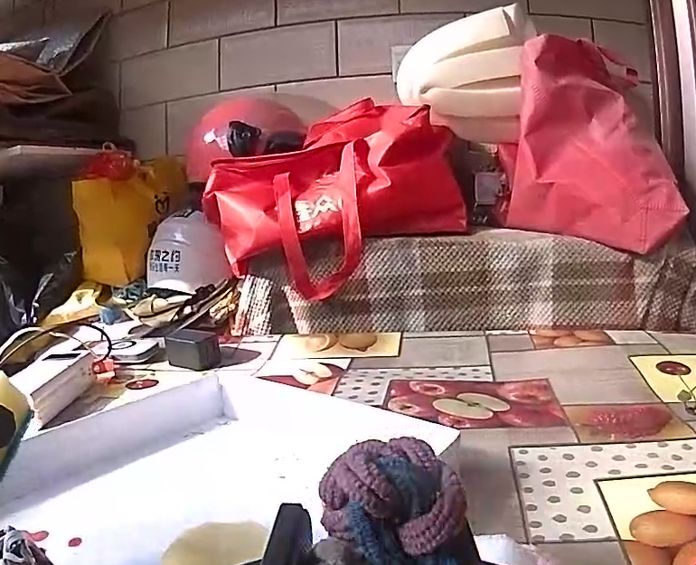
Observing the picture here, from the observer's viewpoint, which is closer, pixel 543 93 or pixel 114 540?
pixel 114 540

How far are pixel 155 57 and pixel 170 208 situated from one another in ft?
1.430

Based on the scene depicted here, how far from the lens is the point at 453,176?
865 mm

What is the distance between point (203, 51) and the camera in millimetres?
1204

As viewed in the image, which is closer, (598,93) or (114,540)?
(114,540)

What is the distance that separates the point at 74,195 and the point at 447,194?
2.247 feet

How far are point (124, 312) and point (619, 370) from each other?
2.847 feet

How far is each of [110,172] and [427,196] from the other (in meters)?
0.599

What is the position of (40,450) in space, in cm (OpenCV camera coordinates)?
(-23.7, 11.8, 36.5)

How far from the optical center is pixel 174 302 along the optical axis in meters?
0.998

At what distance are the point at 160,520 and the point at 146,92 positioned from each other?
117.1cm

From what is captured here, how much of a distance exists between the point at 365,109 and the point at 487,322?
400mm

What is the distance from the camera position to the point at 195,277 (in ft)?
3.299

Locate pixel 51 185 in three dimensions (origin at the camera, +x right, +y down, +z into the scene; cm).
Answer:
(-71.9, -26.0, 121.4)

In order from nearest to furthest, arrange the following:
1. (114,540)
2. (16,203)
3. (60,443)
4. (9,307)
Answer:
1. (114,540)
2. (60,443)
3. (9,307)
4. (16,203)

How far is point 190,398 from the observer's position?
0.469 m

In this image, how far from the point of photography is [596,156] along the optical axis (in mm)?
735

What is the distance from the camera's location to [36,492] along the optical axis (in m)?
0.347

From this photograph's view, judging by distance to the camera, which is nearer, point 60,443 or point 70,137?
point 60,443

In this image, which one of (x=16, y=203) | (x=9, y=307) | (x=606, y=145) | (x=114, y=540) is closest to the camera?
(x=114, y=540)

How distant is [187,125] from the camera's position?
1234 millimetres

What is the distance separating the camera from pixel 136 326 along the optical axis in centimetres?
99.5

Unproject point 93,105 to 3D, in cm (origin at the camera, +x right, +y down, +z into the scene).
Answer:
(-59.1, -43.5, 117.2)
